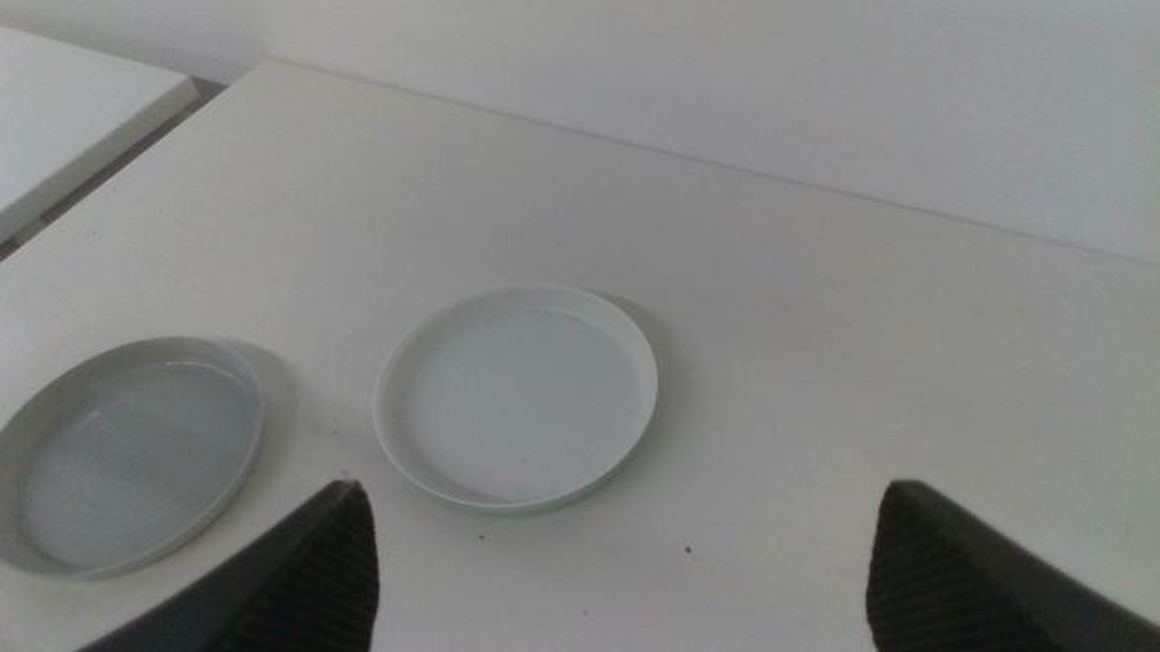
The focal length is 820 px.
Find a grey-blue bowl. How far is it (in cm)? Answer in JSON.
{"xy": [125, 451], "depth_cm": 55.0}
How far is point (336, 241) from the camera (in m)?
0.67
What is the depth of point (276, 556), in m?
0.09
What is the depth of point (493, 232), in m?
0.67
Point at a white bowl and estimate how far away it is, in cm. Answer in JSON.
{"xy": [517, 393], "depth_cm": 55.7}
